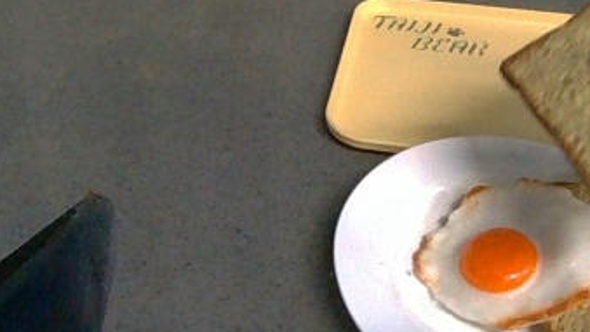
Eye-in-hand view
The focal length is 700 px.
Swiping the fried egg at (x=522, y=251) toward the gripper: left or right, from the camera's view?
left

In a left-right flipped copy of this image, is the fried egg at (x=522, y=251) to the right or left of the gripper?
left

